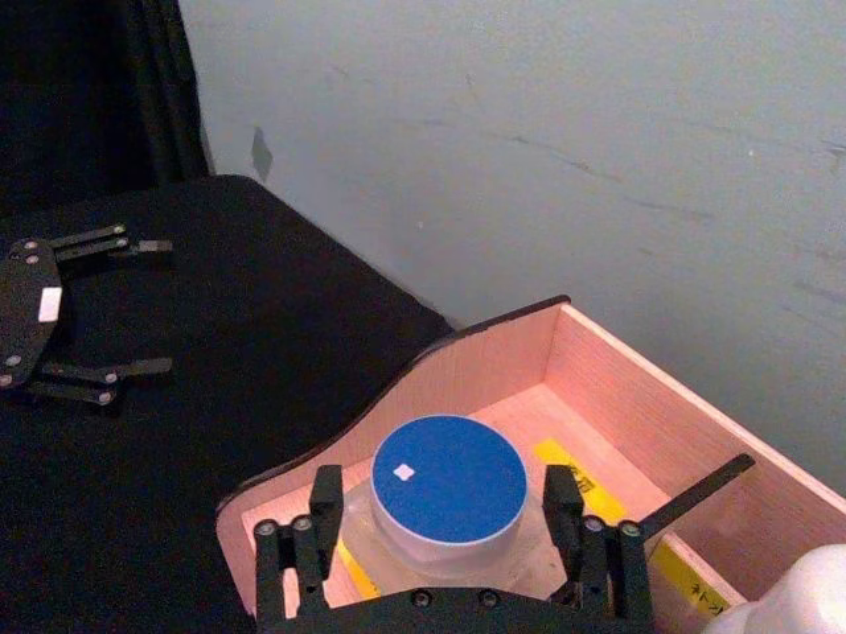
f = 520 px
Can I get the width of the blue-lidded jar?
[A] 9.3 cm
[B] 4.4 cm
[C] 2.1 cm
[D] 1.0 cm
B

